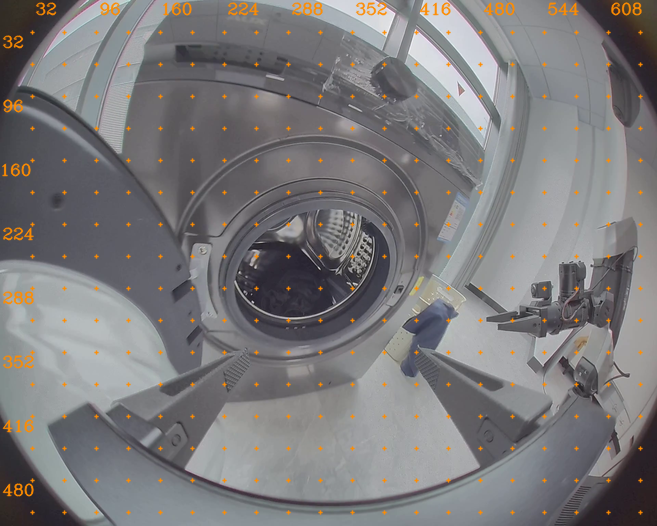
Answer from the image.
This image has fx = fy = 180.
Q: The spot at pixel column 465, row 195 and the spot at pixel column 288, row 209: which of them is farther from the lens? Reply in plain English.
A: Comparing the spot at pixel column 465, row 195 with the spot at pixel column 288, row 209, the object at greater depth is the spot at pixel column 465, row 195.
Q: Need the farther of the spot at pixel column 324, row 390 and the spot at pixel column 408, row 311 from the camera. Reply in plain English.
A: Depth comparison of the spot at pixel column 324, row 390 and the spot at pixel column 408, row 311: the farther is the spot at pixel column 324, row 390.
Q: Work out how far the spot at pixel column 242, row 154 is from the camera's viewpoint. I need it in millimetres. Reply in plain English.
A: From where the picture was taken, the spot at pixel column 242, row 154 is about 159mm away.
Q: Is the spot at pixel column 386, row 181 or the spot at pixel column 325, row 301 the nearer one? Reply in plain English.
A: In the comparison between the spot at pixel column 386, row 181 and the spot at pixel column 325, row 301, the closer to the camera is the spot at pixel column 386, row 181.
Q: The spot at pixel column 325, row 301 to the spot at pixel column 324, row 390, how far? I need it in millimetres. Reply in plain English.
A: The distance of the spot at pixel column 325, row 301 from the spot at pixel column 324, row 390 is about 365mm.
